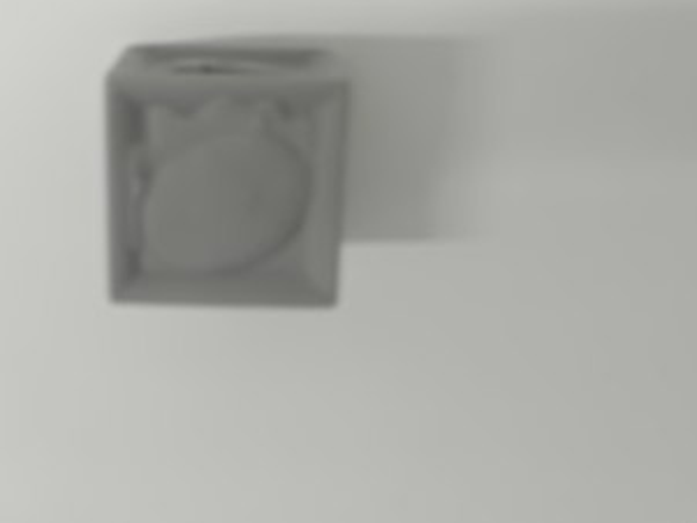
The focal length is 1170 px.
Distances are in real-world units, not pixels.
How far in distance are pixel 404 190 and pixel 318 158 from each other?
0.198 feet

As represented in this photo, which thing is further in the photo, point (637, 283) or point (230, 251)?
point (637, 283)

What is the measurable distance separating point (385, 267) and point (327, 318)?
0.070 ft

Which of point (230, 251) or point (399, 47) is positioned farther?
point (399, 47)

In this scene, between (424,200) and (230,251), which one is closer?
(230,251)

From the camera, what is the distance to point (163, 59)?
299 mm

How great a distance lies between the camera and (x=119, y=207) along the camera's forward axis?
258mm

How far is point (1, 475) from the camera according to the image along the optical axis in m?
0.331

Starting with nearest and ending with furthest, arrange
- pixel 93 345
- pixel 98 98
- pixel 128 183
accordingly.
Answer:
pixel 128 183, pixel 98 98, pixel 93 345

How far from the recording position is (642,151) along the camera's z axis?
1.047 feet

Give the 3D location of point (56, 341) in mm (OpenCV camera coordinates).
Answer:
(-81, 22, 321)

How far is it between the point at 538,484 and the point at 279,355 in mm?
85

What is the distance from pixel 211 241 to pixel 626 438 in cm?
14.6

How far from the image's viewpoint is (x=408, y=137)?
1.026ft

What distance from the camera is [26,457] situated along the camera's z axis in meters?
0.330

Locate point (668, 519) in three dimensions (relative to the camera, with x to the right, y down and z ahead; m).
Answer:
(0.092, 0.075, 0.352)

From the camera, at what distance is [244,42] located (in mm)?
301

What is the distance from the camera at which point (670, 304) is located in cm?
33.3

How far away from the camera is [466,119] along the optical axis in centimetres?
31.3

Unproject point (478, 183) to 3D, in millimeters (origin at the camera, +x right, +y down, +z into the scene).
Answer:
(34, -21, 318)

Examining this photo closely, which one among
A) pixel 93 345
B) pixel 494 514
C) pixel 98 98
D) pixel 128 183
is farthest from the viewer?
pixel 494 514

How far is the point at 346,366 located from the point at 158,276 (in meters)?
0.083

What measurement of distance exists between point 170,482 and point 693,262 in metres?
0.158
